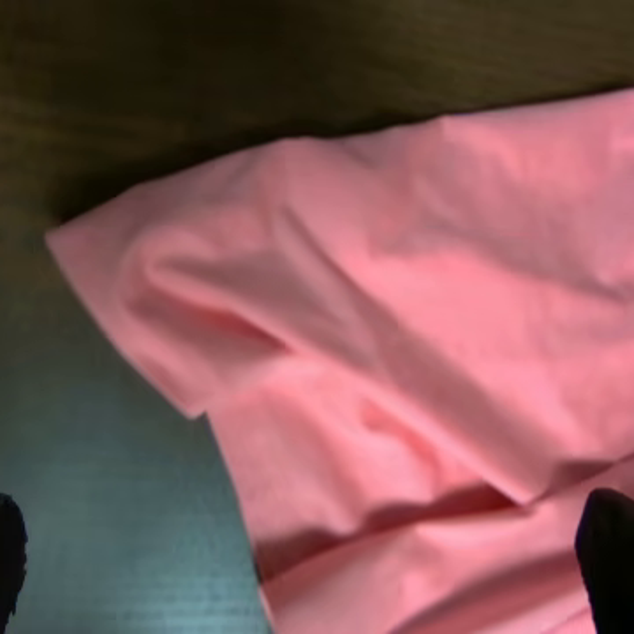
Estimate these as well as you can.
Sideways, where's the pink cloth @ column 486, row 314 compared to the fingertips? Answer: right 3.6 inches
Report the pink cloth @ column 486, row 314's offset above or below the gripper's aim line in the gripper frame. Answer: down 1.7 inches
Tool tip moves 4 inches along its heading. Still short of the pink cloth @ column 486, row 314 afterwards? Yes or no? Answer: yes
